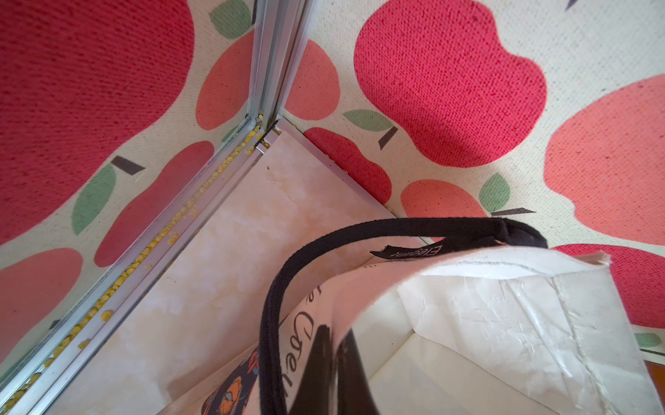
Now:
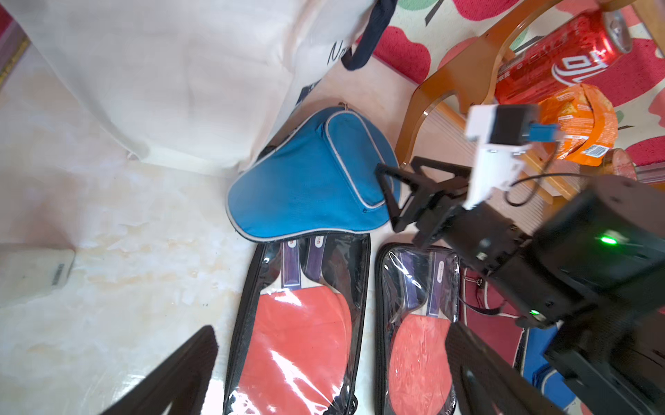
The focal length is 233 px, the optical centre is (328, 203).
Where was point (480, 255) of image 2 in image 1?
moved
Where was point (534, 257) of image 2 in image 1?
moved
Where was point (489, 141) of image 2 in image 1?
moved
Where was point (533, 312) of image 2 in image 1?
moved
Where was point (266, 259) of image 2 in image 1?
out of view
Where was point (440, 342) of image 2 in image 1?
out of view
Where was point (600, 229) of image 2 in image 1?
moved
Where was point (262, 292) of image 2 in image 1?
out of view
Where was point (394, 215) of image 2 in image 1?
out of view
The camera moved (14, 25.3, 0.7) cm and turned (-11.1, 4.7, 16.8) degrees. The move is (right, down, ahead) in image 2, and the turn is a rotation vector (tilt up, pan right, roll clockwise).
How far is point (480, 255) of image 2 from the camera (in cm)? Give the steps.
Match in image 1: it moved, so can't triangulate
Depth: about 21.6 cm
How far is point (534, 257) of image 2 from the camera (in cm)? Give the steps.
Match in image 1: it moved, so can't triangulate
Depth: about 19.1 cm
